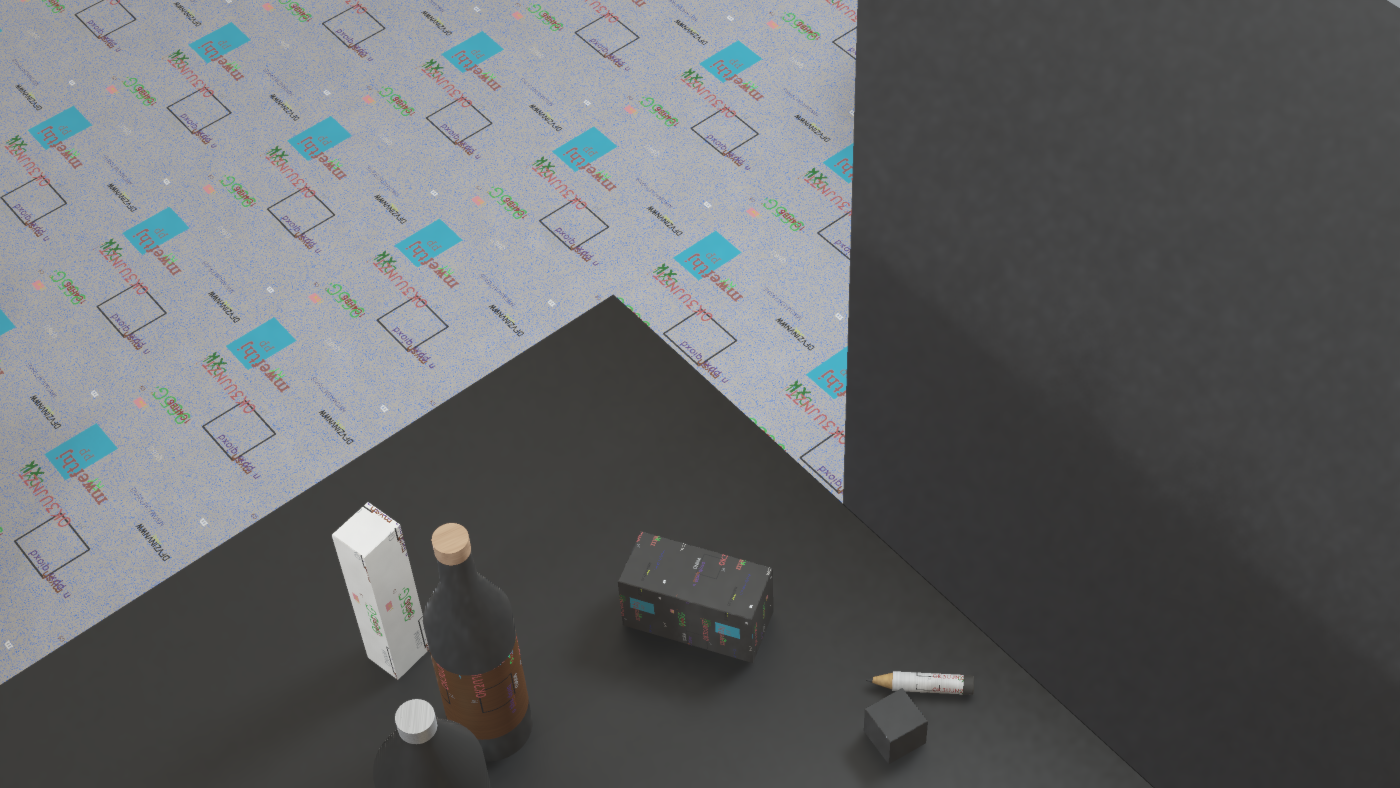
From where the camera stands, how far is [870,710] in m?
1.922

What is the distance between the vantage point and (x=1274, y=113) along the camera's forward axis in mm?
1856

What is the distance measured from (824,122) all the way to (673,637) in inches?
68.24

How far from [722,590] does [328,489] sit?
441 mm

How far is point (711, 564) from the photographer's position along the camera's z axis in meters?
1.983

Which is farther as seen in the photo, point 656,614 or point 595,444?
point 595,444

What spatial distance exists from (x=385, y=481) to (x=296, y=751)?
309 mm

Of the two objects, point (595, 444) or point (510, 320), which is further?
point (510, 320)

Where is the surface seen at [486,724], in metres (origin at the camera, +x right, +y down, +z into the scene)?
(-0.189, 0.292, 1.897)

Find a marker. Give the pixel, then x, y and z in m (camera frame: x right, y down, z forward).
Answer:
[926, 682], at (0.208, 0.264, 1.965)

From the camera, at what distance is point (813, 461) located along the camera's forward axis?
3154mm

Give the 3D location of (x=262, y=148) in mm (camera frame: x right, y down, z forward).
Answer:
(-735, -412, 3602)

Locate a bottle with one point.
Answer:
[476, 649]

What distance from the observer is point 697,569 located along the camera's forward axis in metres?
1.980

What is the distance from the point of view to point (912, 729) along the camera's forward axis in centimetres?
190.8

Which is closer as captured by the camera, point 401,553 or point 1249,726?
point 401,553

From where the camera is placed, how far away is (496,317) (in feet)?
10.990

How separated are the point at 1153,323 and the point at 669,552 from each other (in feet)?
1.844

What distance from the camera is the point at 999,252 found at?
232.8 centimetres
